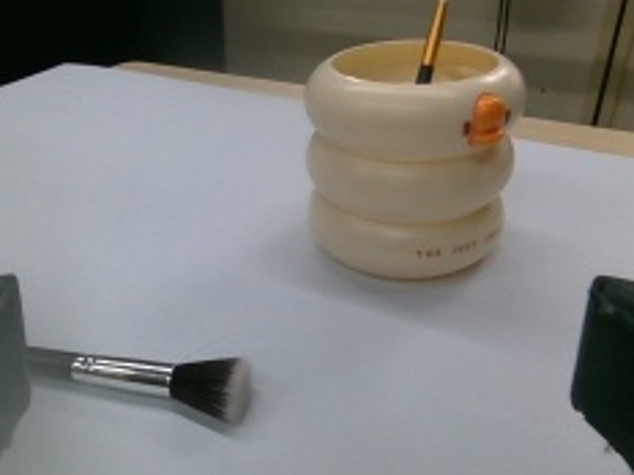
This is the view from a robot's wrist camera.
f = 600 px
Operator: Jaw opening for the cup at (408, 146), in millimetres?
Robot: Roughly 96 mm.
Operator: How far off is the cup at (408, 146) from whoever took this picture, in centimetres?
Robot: Roughly 25.6 cm.
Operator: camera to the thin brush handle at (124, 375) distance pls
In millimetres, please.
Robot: Roughly 245 mm.
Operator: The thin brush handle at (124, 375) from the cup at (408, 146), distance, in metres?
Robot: Roughly 0.155 m.
